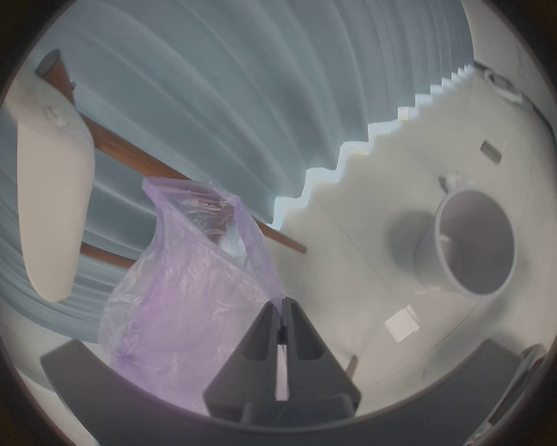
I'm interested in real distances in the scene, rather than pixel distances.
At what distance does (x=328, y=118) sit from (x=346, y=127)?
123 mm

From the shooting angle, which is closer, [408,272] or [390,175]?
[408,272]

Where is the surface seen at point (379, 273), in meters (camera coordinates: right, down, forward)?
(0.321, 0.160, 0.412)

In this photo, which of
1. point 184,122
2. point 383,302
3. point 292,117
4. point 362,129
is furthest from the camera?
point 362,129

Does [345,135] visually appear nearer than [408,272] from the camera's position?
No

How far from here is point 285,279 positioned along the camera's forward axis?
0.572 meters

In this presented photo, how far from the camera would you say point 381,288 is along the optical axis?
0.392 metres

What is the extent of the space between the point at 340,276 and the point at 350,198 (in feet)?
0.995

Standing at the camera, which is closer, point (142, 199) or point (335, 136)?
point (142, 199)

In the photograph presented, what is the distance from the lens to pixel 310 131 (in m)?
0.476

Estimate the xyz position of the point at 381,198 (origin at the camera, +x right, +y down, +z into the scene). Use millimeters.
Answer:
(386, -96, 495)

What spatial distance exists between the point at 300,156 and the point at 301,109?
21.7cm

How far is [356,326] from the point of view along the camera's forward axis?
1.252 feet

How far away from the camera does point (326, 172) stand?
66.5 centimetres

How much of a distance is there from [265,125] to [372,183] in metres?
0.454

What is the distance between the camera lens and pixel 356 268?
457 mm

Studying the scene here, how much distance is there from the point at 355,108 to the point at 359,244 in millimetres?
517

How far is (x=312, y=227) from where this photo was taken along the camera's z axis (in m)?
0.601

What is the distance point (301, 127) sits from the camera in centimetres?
47.2

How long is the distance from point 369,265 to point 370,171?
38.7 centimetres

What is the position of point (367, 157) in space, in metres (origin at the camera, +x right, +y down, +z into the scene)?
(0.398, -0.296, 0.585)

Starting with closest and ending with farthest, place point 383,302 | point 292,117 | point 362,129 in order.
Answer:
point 383,302, point 292,117, point 362,129

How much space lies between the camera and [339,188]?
1.983 ft
